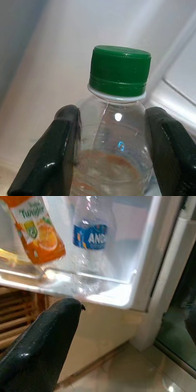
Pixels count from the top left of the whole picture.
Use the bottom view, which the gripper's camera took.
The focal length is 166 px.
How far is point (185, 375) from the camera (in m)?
0.91
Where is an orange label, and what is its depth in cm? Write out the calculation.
Position in the image: (38, 232)
Opposite edges: (17, 232), (48, 216)
Size in the image = sqrt((48 - 17)^2 + (232 - 216)^2) = 35 px
Physical size ≈ 5.0 cm
Depth = focal length * physical size / size in the image = 166 * 5.0 / 35 = 23.7 cm
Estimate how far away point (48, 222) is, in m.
0.25
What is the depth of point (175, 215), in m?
0.24
